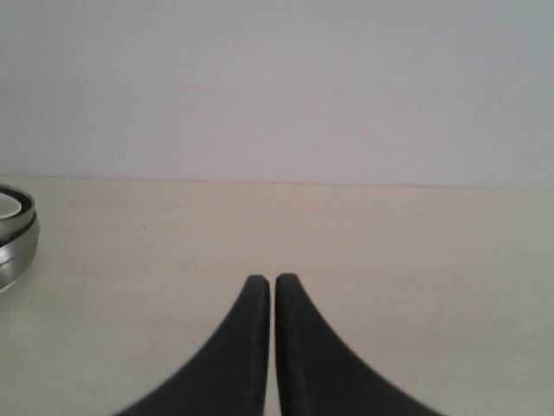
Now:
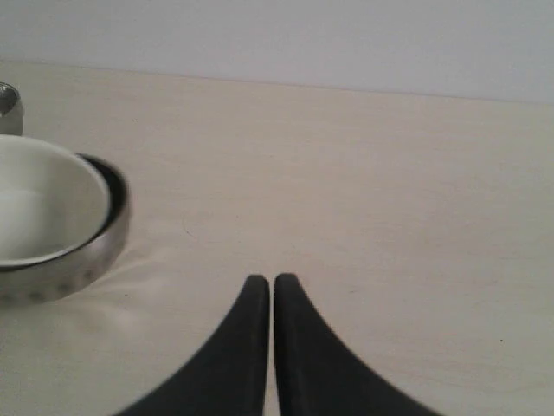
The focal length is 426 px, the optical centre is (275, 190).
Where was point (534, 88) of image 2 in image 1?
[519, 175]
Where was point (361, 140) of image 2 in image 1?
[358, 235]
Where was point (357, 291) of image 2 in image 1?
hidden
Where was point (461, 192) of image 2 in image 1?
[460, 283]
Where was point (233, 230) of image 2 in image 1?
hidden
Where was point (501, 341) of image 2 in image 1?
out of view
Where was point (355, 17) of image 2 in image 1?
[343, 122]
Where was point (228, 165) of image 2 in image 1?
[232, 267]
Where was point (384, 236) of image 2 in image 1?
[388, 334]
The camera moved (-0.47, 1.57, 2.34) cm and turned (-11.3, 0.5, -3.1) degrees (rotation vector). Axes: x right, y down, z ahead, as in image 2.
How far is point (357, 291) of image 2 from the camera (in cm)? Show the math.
In image 1: hidden, so can't triangulate
Depth ≈ 34.0 cm
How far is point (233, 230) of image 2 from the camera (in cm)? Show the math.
In image 1: hidden, so can't triangulate
Depth ≈ 39.2 cm
